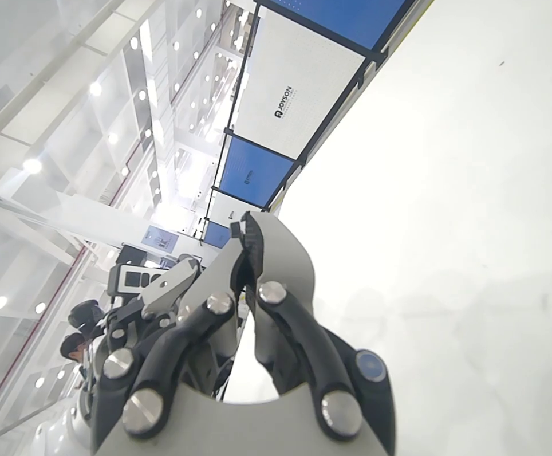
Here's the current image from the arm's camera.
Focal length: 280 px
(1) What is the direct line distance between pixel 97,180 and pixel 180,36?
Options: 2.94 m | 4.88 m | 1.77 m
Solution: 4.88 m
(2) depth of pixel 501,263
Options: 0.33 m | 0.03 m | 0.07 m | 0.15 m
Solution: 0.15 m
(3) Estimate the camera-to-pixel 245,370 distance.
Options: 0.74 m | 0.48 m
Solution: 0.48 m
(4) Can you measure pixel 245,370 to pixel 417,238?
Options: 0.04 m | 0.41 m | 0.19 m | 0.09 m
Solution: 0.41 m
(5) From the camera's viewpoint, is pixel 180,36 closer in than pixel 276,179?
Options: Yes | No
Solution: No
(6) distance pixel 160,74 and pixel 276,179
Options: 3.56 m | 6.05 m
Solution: 6.05 m
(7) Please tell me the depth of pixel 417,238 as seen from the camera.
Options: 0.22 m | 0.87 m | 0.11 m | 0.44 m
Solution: 0.22 m
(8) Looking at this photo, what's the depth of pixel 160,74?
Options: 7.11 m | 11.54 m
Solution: 7.11 m
